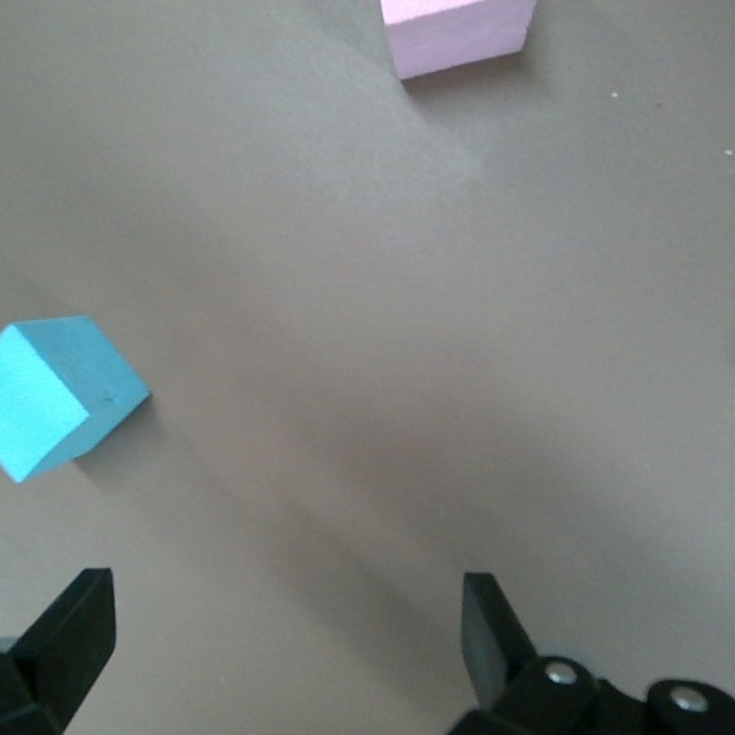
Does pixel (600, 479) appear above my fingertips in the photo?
yes
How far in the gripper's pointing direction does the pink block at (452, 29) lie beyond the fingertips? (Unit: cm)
11.0 centimetres
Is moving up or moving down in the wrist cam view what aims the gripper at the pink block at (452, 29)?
up
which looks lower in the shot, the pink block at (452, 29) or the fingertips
the fingertips
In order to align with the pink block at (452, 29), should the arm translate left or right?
right
